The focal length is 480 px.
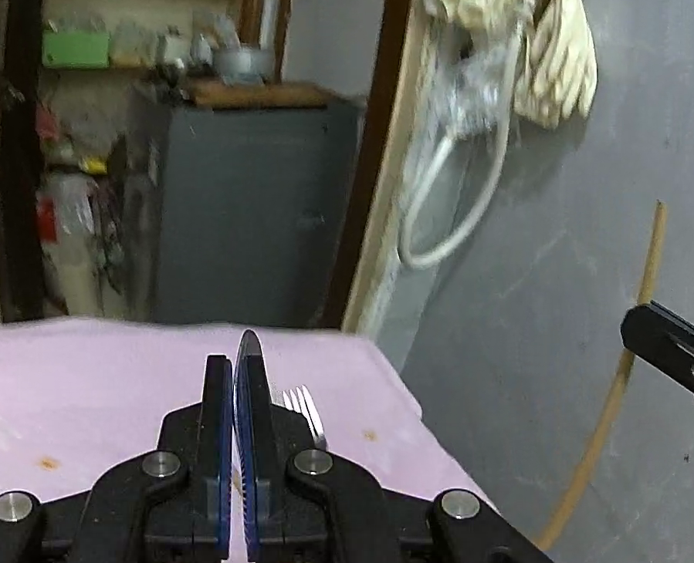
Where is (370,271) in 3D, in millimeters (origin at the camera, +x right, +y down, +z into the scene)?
(47, -18, 924)

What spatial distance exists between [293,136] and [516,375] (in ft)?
2.389

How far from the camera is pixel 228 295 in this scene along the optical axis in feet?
3.928

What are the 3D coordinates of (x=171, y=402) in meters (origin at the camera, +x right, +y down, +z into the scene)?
(-0.142, 0.104, 0.368)

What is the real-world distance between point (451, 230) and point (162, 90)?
2.799 feet

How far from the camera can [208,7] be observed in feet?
5.457

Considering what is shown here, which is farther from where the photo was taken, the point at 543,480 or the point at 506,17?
the point at 543,480

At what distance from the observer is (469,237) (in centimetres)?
86.4

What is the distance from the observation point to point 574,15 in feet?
1.732

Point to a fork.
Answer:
[306,409]

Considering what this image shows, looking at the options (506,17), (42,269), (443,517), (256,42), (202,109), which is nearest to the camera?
(443,517)

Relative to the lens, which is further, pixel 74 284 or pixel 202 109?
pixel 74 284

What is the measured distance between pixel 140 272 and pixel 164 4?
1156mm

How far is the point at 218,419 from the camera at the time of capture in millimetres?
95

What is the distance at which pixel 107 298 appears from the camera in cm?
163.5

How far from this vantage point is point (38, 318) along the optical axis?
1.428 m

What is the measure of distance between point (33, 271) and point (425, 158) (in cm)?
126.1

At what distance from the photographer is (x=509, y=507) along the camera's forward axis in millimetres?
761

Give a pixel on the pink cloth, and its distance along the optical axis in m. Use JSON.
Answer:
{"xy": [55, 406], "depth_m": 0.318}

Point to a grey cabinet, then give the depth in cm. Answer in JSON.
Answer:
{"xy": [255, 205], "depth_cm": 111.6}
